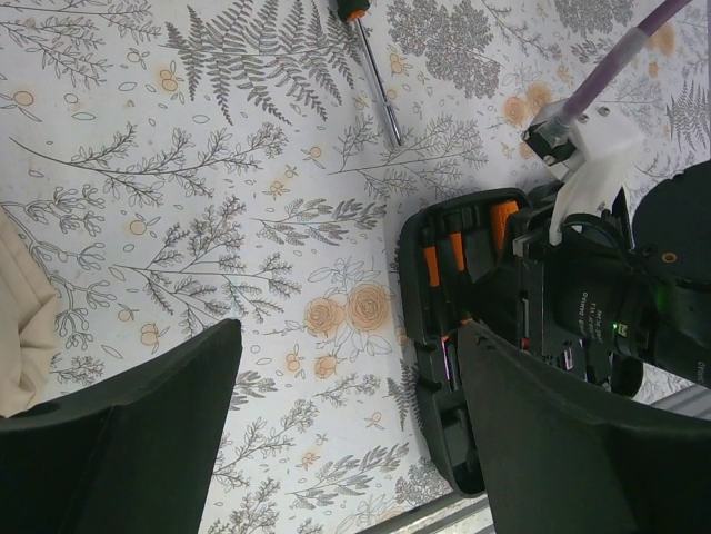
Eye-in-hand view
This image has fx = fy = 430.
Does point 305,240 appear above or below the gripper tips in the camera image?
above
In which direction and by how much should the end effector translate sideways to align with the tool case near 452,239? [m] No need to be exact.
right by 0.08 m
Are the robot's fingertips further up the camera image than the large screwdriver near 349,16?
no
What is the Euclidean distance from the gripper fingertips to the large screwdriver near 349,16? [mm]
about 271 mm
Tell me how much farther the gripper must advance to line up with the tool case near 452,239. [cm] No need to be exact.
about 17 cm
